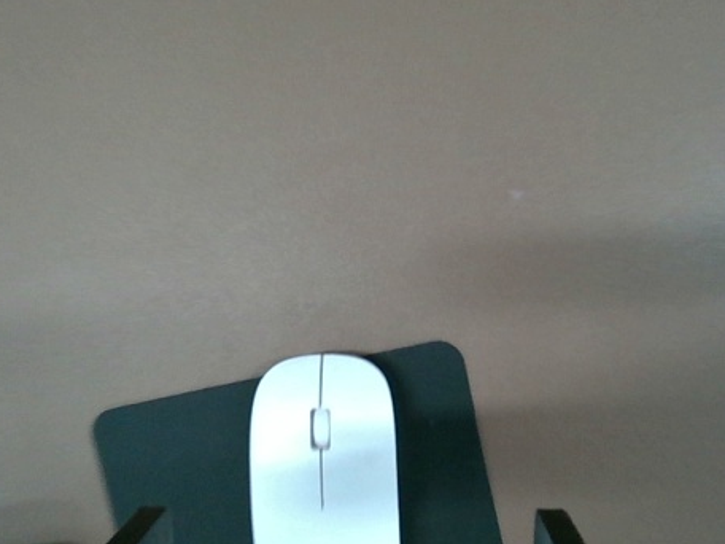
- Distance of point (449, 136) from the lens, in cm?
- 25.4cm, roughly.
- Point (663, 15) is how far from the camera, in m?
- The depth is 0.245m.
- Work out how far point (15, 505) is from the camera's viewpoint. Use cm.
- Depth: 27.5cm.
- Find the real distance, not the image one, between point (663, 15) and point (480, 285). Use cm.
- Around 12.9cm.
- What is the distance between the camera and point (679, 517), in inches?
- The depth is 9.5in.
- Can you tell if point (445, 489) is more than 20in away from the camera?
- no
